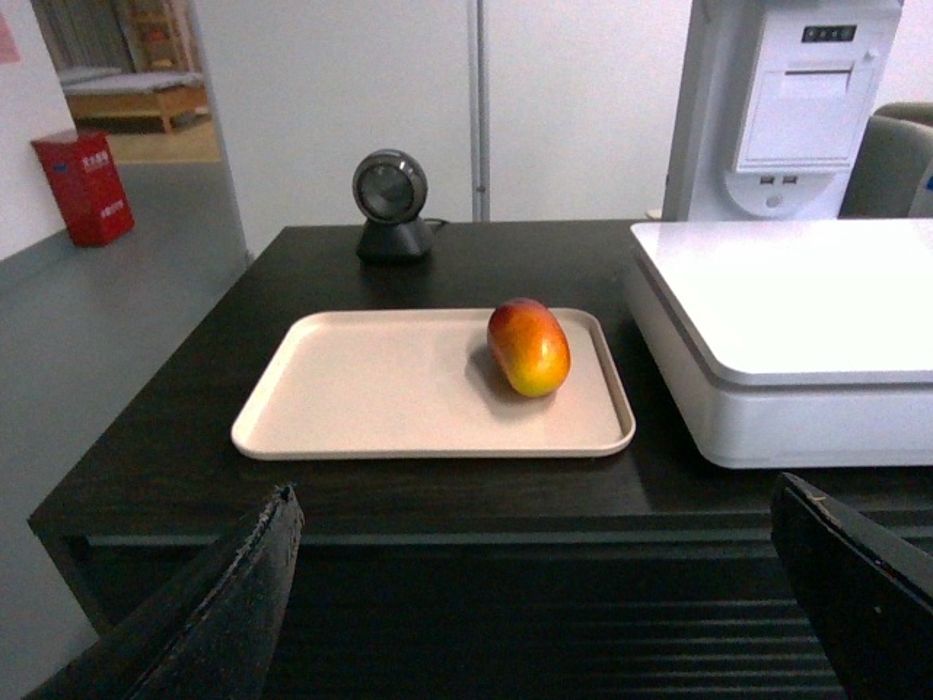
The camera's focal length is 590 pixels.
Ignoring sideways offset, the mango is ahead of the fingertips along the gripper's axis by 33.0 cm.
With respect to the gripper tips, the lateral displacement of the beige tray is 10.3 cm to the left.
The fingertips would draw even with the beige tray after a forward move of 33.7 cm.
